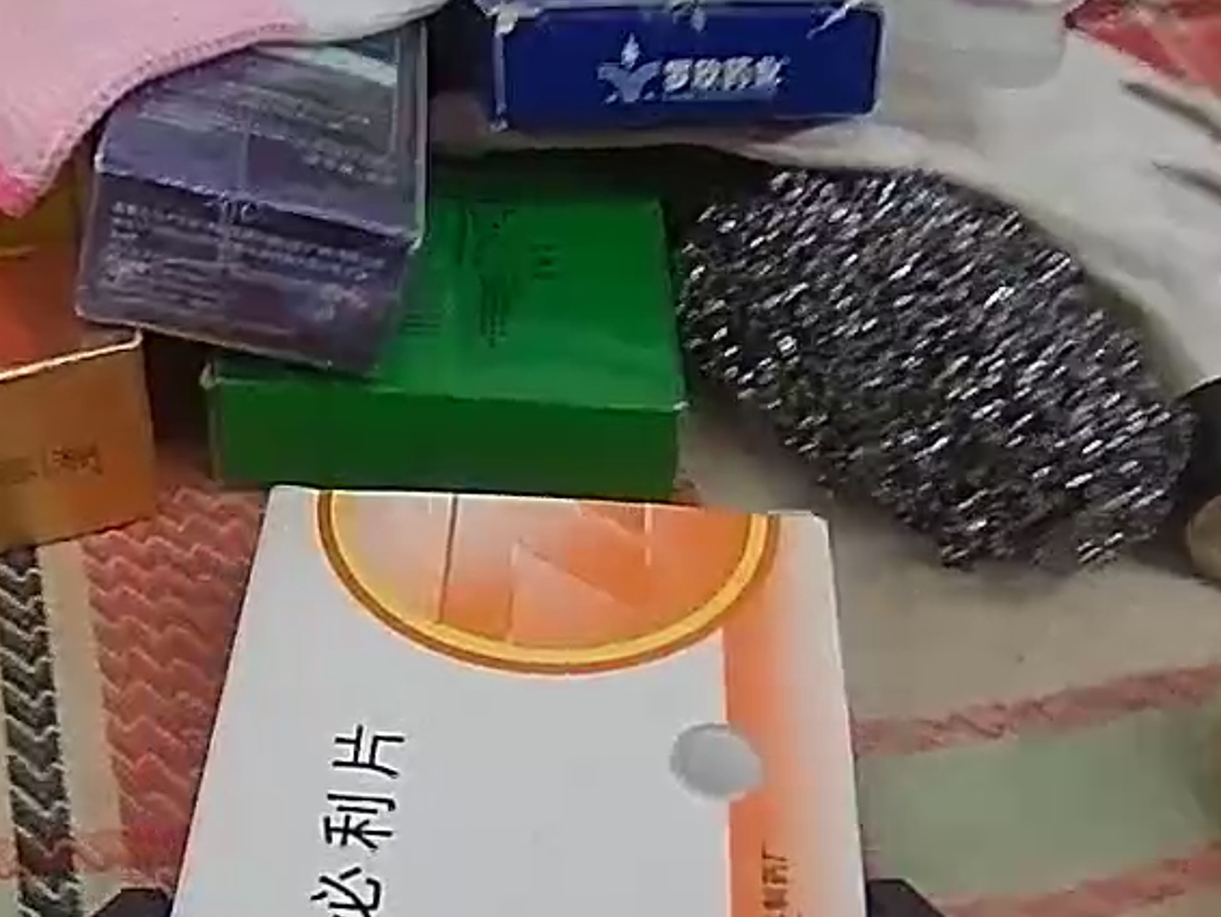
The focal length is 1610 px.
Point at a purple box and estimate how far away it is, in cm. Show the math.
Pixel: (257, 210)
Endpoints: (83, 201), (426, 201)
Span in the image = 426 − 83 = 343 px
Physical span ≈ 4.1 cm
Distance = focal length × physical span / span in the image = 1610 × 4.1 / 343 = 19.2 cm
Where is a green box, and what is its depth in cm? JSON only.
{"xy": [451, 361], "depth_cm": 20.7}
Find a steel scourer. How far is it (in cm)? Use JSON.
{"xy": [926, 382], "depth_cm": 20.6}
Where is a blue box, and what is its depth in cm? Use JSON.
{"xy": [667, 16], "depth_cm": 21.2}
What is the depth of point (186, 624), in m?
0.199
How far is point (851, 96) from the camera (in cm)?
22.1
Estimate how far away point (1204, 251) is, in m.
0.227
